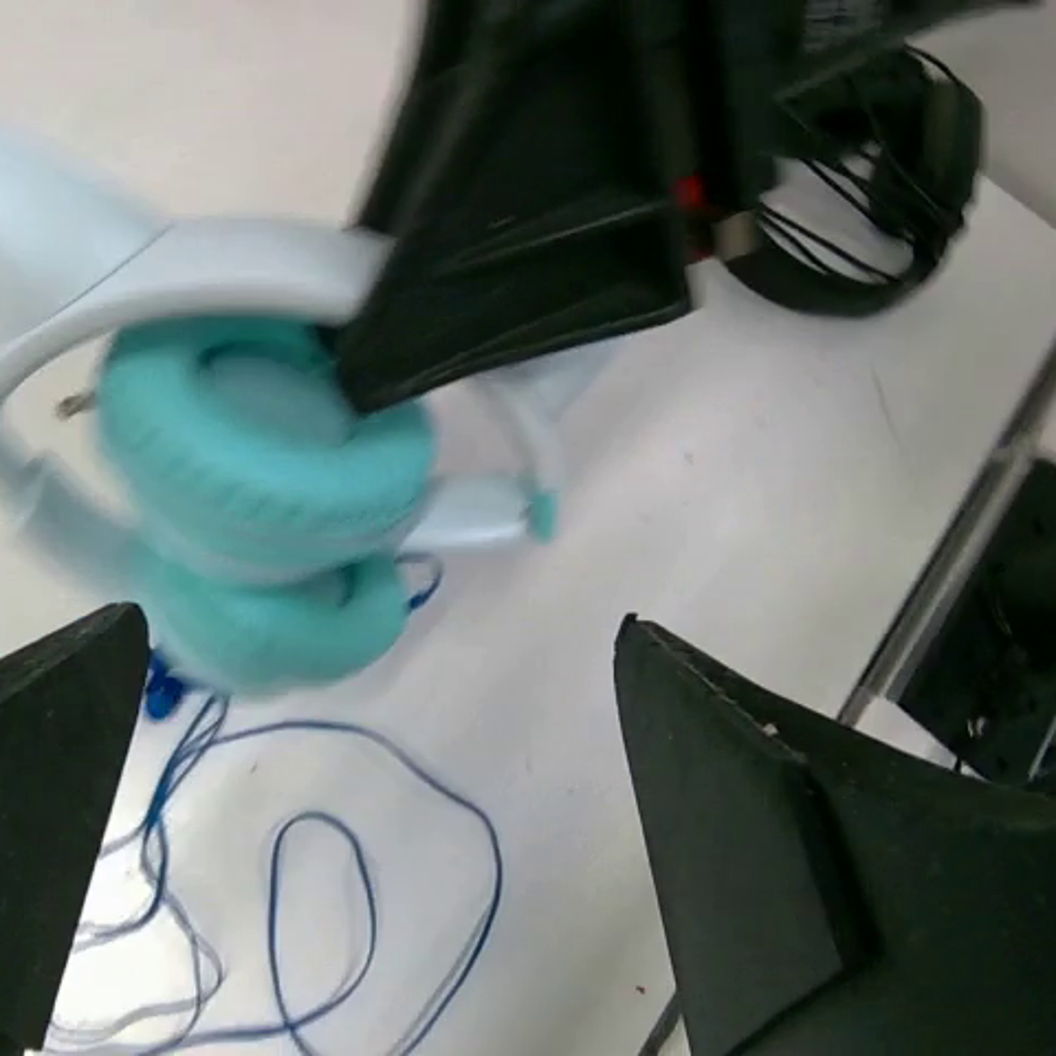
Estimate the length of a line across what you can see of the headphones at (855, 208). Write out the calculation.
Actual size ≈ 17.0 cm
Opposite edges: (817, 312), (914, 50)
Size in pixels = √((914 − 817)² + (312 − 50)²) = 279 px
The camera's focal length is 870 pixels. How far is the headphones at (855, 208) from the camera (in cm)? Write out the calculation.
Depth = focal length × actual size / size in pixels = 870 × 17.0 / 279 = 53.0 cm
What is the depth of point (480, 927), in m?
0.37
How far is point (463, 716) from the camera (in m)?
0.40
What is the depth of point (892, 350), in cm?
53.0
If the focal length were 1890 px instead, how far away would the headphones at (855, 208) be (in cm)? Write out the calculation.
Depth = focal length × actual size / size in pixels = 1890 × 17.0 / 279 = 115.2 cm
